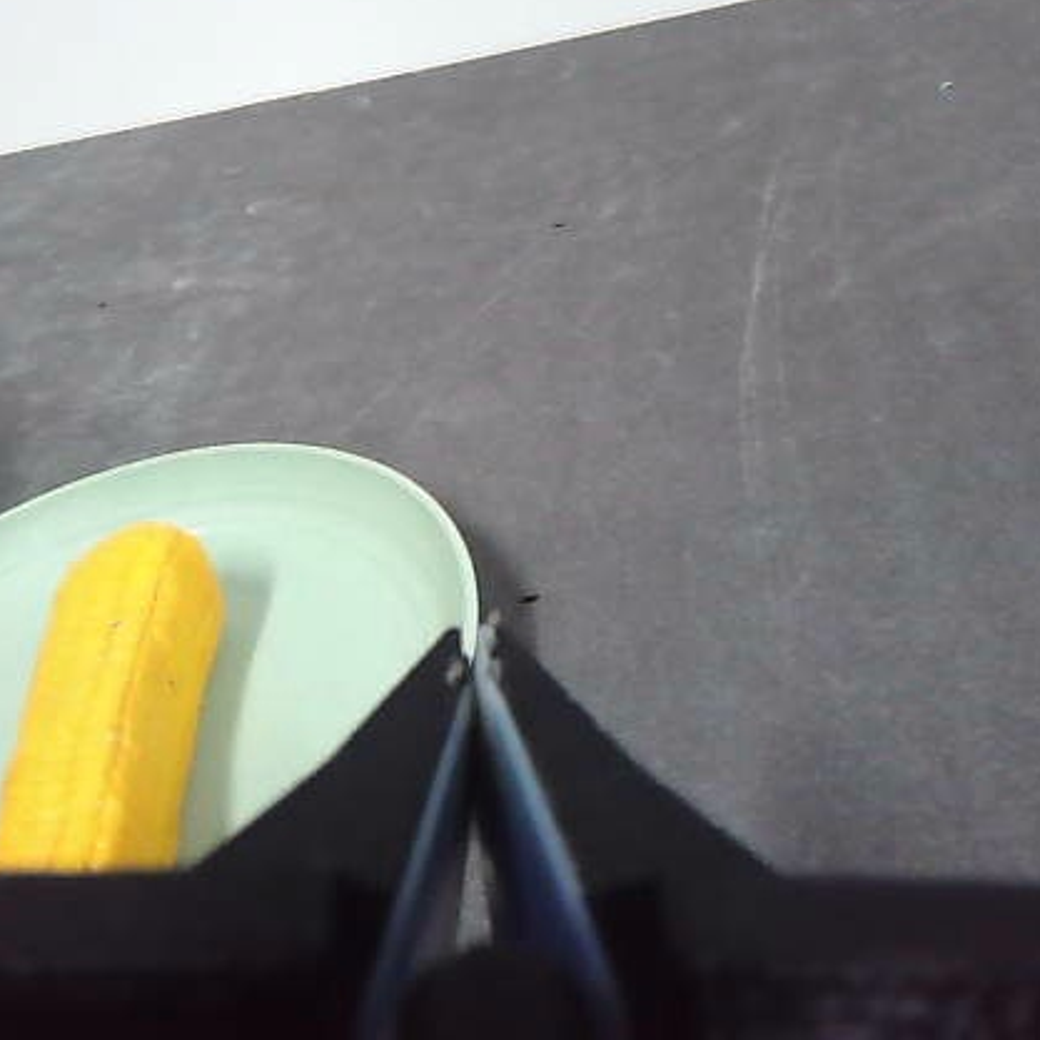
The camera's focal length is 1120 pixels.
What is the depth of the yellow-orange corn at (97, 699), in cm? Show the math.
Actual size ≈ 4.1 cm
Edge pixels: (31, 686), (199, 720)
Apparent size = √((199 − 31)² + (720 − 686)²) = 171 px
Distance from the camera = focal length × actual size / apparent size = 1120 × 4.1 / 171 = 26.9 cm
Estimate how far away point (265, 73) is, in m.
0.772
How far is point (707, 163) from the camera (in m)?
0.527
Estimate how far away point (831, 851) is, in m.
0.232
